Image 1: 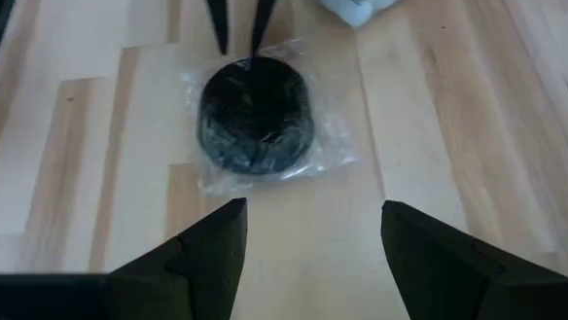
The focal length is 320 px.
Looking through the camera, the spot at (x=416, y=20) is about 9.4 inches away.
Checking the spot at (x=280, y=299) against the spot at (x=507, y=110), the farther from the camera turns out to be the spot at (x=507, y=110).
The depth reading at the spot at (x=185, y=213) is 7.6 inches.
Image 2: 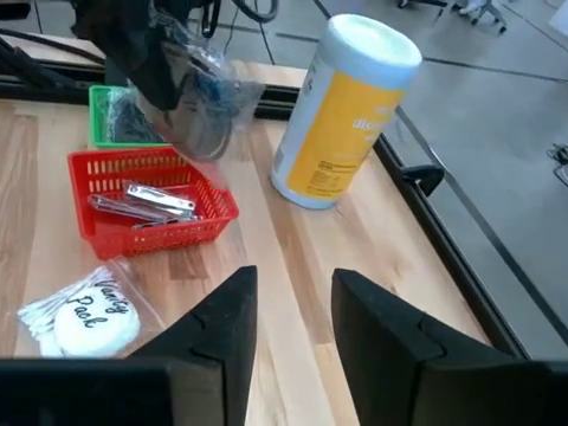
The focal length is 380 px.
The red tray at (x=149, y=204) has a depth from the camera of 16.7 inches.
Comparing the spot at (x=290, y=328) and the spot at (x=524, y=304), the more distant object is the spot at (x=524, y=304).
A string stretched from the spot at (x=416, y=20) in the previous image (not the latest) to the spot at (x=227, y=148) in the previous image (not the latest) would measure 6.8 inches.
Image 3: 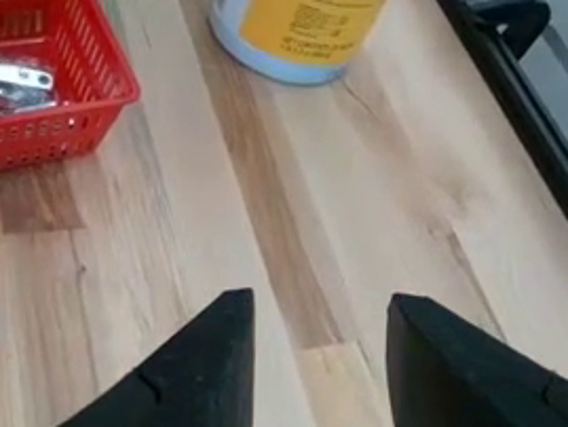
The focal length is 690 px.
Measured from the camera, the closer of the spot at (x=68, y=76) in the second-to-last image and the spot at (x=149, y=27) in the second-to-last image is the spot at (x=149, y=27) in the second-to-last image.
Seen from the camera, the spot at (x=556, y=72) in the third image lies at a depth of 87.6 inches.
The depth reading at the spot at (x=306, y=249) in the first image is 7.2 inches.
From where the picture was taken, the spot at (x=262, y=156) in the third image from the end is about 7.8 inches away.
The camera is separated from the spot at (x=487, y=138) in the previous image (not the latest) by 116.4 inches.
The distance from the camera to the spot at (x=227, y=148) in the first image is 8.0 inches.
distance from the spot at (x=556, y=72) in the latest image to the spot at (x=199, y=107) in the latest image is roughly 81.2 inches
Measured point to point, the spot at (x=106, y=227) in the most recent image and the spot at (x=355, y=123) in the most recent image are 7.4 inches apart.
